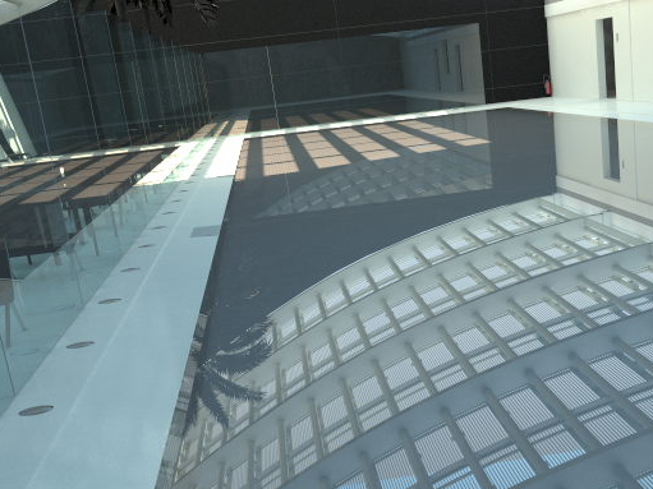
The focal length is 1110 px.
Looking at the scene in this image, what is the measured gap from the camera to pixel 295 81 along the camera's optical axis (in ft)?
128

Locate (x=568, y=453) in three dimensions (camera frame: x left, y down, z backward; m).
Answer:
(-1.05, 0.90, -4.74)

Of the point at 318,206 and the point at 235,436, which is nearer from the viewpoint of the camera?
the point at 235,436

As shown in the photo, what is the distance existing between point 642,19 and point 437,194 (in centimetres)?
1743

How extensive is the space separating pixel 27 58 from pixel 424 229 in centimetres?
455

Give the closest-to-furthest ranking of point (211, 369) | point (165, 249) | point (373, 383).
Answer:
point (373, 383), point (211, 369), point (165, 249)

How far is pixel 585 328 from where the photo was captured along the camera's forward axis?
694 centimetres

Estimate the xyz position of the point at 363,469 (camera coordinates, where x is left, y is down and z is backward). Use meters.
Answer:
(-0.16, 0.99, -4.91)

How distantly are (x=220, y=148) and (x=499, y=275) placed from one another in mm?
23901

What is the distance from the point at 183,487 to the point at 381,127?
98.2 feet

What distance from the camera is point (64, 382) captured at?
7130 mm

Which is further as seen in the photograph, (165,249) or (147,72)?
(147,72)

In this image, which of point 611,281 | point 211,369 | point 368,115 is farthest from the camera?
point 368,115

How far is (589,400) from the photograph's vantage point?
547cm

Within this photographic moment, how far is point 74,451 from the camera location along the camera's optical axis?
18.7 ft

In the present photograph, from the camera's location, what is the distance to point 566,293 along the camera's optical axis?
26.5 feet

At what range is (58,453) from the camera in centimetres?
569

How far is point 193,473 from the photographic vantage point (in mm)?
5180

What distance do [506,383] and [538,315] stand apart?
1.59 metres

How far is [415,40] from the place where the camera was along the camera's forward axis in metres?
38.9

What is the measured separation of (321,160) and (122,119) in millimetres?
9609

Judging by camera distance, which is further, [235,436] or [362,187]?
[362,187]

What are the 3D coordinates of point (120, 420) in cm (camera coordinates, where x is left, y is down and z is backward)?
(113, 97, -619)
